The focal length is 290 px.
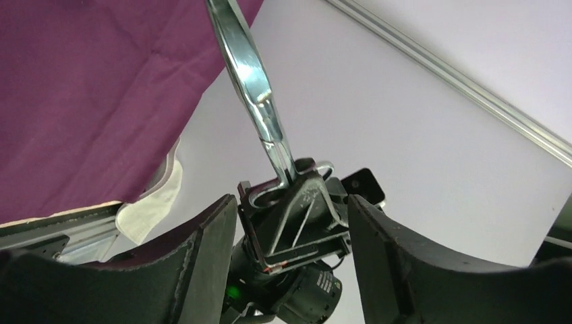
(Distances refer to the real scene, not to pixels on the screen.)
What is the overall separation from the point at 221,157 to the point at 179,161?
10.5 centimetres

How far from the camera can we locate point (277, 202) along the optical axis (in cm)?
19.5

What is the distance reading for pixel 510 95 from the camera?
2.408 ft

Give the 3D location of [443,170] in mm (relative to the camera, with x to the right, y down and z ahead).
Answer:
(391, 21, 742)

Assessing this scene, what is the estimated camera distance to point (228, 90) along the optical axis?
71.9 centimetres

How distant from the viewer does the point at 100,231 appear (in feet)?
2.071

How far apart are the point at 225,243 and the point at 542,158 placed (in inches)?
36.67

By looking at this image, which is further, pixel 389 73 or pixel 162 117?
pixel 389 73

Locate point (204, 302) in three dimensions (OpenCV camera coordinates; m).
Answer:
(-0.028, 0.045, 0.093)

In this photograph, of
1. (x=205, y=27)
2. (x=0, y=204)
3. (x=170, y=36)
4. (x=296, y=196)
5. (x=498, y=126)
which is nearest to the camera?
(x=296, y=196)

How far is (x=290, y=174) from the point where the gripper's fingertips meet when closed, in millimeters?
29

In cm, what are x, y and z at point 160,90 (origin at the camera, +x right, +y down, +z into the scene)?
(-23.1, -12.7, 51.2)

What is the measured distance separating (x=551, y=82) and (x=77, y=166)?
971 millimetres

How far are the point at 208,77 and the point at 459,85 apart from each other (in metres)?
0.620

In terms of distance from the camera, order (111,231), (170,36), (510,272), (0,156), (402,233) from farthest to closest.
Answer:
(111,231) → (170,36) → (0,156) → (402,233) → (510,272)

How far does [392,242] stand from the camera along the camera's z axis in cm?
8.6

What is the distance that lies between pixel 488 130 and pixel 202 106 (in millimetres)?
731

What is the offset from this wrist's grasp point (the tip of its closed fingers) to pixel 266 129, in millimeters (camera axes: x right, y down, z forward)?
(-13, -36, 4)

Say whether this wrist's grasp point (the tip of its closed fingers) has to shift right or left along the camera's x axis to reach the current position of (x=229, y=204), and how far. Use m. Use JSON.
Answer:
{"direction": "left", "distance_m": 0.028}

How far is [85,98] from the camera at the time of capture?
36.6 centimetres

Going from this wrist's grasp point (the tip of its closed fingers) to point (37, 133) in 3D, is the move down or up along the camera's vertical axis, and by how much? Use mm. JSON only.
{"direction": "up", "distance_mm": 52}

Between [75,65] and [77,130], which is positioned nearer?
[75,65]

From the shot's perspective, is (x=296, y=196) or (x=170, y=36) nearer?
(x=296, y=196)

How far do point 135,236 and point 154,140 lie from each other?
0.264 m

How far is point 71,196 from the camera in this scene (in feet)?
1.506

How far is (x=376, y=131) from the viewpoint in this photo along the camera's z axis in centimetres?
73.5

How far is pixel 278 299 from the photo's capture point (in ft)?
0.975
